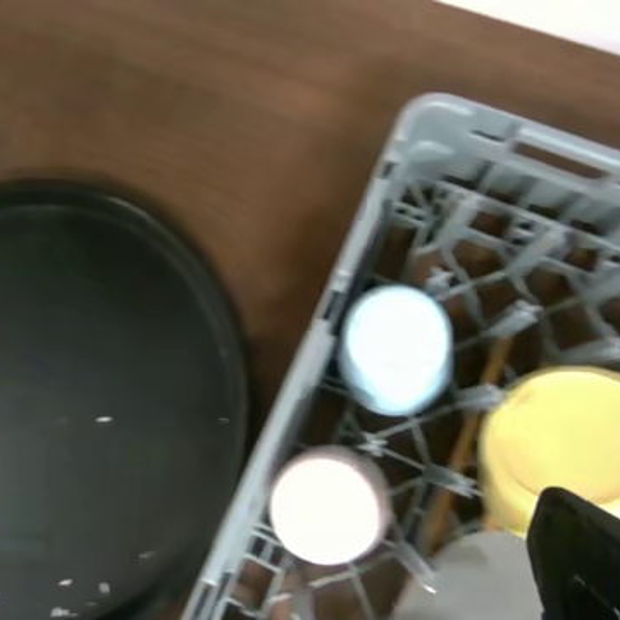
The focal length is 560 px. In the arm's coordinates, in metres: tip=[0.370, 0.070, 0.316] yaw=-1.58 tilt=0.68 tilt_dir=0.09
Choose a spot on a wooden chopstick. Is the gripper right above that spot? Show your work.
Wooden chopstick: pixel (462, 448)
Where the gripper would land: (284, 470)
Offset right in the image: about 0.117 m
Offset up in the image: about 0.013 m
Image right, in the arm's axes = (cos(yaw), sin(yaw)) = (cos(-1.58), sin(-1.58)) = (-0.009, -1.000)
Image up, in the arm's axes = (-sin(yaw), cos(yaw)) = (1.000, -0.009)
Move = offset right * image right + offset up * image up = 0.117 * (-0.009, -1.000) + 0.013 * (1.000, -0.009) = (0.012, -0.117) m
Goal = tip + move = (0.370, 0.070) + (0.012, -0.117) = (0.382, -0.047) m
Distance to move = sqrt(0.012^2 + (-0.117)^2) = 0.118 m
Lined up (within 0.02 m)? 0.118 >= 0.02, so no
